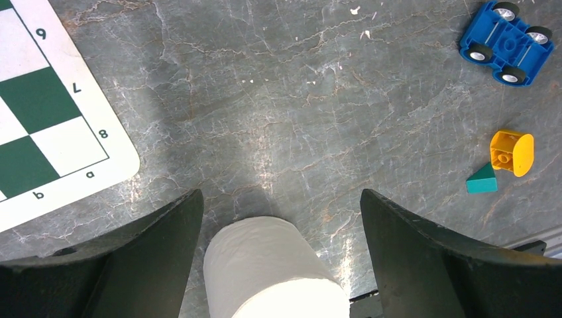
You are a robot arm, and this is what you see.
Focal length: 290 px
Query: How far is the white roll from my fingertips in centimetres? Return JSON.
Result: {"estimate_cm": 9.0}
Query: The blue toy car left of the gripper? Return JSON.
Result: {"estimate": false}
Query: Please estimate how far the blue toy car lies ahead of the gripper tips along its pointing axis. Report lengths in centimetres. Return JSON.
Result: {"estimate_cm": 21.9}
